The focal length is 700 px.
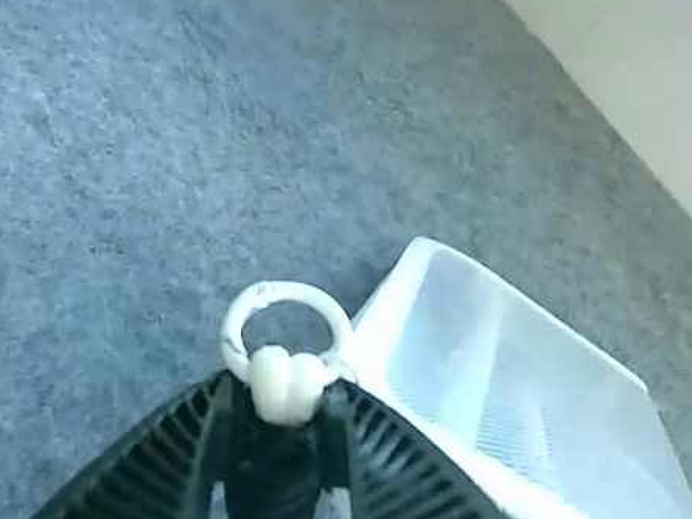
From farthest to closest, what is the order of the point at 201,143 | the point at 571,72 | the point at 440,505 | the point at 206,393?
the point at 571,72, the point at 201,143, the point at 206,393, the point at 440,505

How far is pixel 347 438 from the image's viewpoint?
109 mm

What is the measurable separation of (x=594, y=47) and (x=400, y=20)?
0.148m

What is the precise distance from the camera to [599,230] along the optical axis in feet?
1.382

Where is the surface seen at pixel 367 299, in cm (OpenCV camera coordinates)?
(0.9, 1.7, 29.8)

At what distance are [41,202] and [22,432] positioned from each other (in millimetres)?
89

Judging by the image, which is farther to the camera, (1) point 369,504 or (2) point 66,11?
(2) point 66,11

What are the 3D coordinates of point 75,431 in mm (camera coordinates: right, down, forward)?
(-83, 53, 213)

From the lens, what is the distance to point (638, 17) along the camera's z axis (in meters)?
0.478

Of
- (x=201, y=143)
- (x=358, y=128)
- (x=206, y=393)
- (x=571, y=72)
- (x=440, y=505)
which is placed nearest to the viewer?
(x=440, y=505)

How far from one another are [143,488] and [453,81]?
1.288 ft

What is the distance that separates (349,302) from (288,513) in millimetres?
176

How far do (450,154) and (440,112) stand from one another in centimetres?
3.5

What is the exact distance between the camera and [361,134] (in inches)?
14.56

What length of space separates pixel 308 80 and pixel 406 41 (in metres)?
0.103

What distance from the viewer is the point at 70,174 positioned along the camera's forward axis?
26.8 centimetres

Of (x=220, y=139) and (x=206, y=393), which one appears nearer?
(x=206, y=393)

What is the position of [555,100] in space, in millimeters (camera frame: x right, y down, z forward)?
(146, -111, 494)

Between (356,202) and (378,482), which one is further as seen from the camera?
(356,202)

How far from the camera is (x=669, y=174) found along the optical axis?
19.09 inches

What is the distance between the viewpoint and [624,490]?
288mm

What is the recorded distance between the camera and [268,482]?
0.394 feet

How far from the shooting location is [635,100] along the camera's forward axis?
0.491 metres
